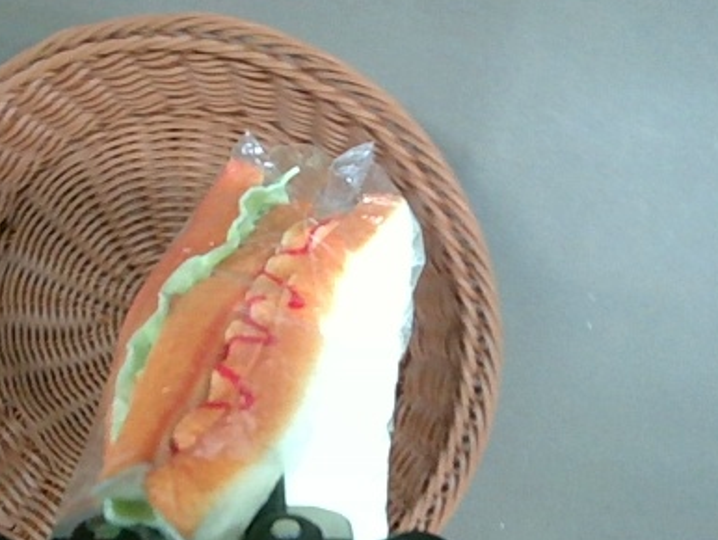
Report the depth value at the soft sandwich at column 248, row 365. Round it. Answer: 5 inches
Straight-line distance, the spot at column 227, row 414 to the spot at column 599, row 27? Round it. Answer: 12 inches
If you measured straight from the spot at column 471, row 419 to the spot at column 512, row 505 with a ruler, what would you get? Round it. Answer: 4 inches
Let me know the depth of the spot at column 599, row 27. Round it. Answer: 14 inches
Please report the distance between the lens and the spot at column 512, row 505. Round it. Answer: 15 inches
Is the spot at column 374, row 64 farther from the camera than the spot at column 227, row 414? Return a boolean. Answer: True
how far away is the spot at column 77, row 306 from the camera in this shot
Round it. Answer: 14 inches
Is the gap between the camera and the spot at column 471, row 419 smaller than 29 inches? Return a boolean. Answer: True
